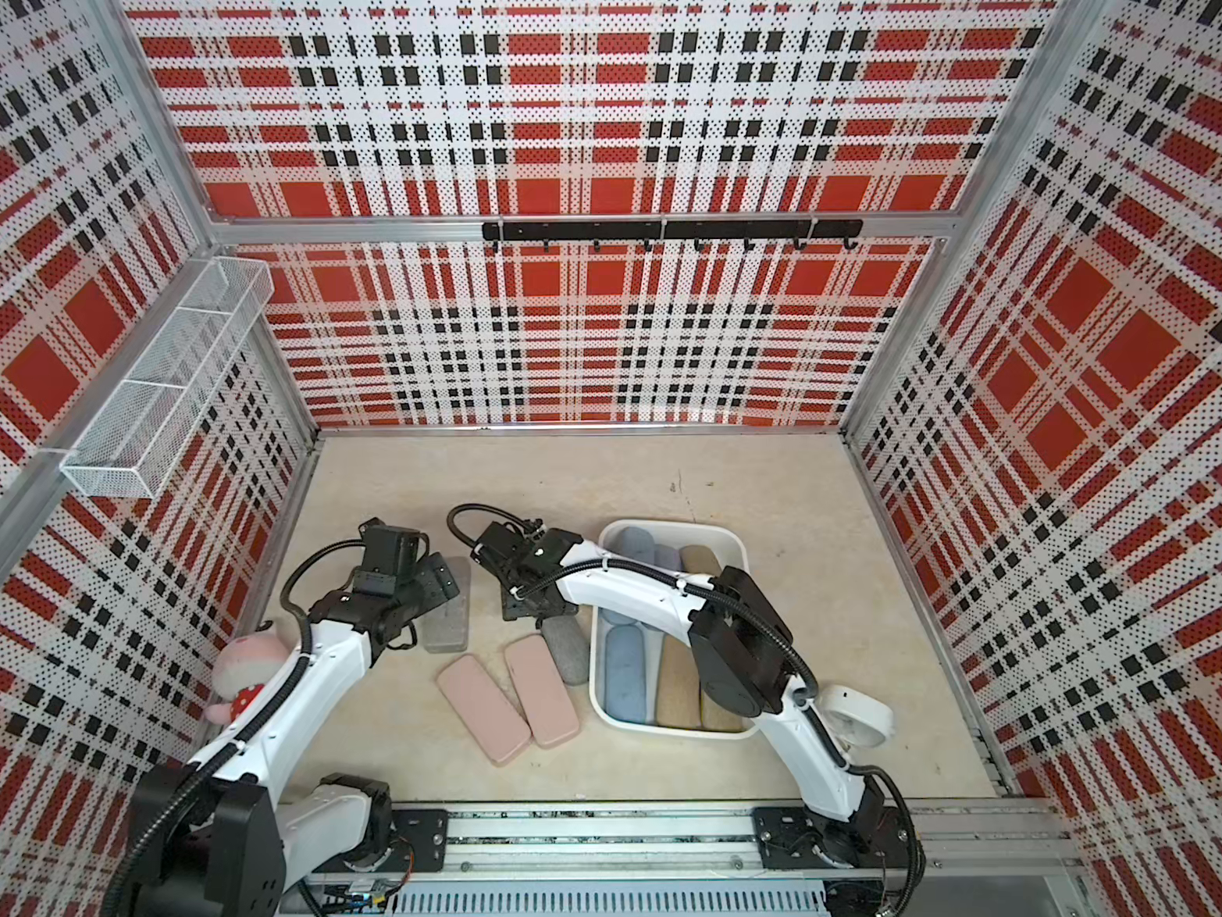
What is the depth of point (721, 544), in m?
0.99
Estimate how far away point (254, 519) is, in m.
1.08
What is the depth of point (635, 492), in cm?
113.2
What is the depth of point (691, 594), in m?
0.57
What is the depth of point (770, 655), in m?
0.57
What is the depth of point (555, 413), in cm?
127.9
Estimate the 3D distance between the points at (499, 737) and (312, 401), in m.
0.80
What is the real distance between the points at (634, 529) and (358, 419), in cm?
67.5
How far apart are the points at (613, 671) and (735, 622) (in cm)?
31.9
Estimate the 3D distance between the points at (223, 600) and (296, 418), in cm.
40.4
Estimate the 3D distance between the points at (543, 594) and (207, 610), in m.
0.61
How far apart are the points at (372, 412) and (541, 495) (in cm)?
43.6
